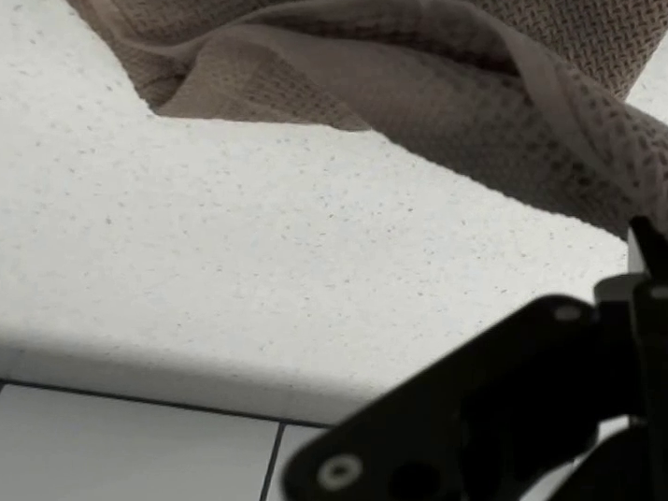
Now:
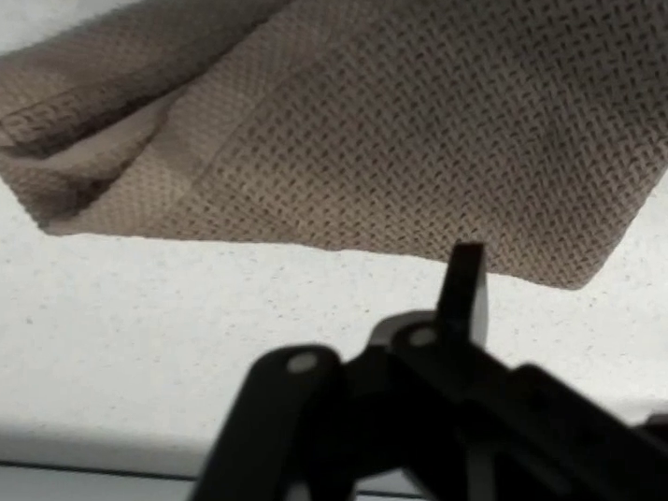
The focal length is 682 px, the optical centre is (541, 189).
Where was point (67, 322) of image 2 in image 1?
[142, 222]
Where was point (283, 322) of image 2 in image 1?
[334, 222]
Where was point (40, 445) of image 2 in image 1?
[114, 370]
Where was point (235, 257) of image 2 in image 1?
[291, 145]
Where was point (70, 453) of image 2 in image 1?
[140, 381]
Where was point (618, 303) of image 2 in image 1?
hidden
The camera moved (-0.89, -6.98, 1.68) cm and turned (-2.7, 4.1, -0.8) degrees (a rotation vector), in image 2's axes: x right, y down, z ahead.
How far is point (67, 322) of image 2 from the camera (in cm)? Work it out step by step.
Same point in image 1: (142, 222)
Lens distortion: small
Without the rotation = (142, 222) rotated by (2.7, -4.1, 0.8) degrees = (74, 184)
Disparity in y = 184 - 322 = -138 px
Pixels from centre = 184 - 189 = -5 px
Depth = (focal length · move down - pixels from centre · move ahead) / disparity = (682 · (-6.98) - (-5) · 1.68) / (-138) = (-4760.36 - (-8.4)) / (-138) = -4751.96 / (-138) = 34.4 cm
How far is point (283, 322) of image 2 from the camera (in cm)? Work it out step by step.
Same point in image 1: (334, 222)
Lens distortion: small
Without the rotation = (334, 222) rotated by (2.7, -4.1, 0.8) degrees = (279, 187)
Disparity in y = 187 - 322 = -135 px
Pixels from centre = 187 - 189 = -2 px
Depth = (focal length · move down - pixels from centre · move ahead) / disparity = (682 · (-6.98) - (-2) · 1.68) / (-135) = (-4760.36 - (-3.36)) / (-135) = -4757 / (-135) = 35.2 cm
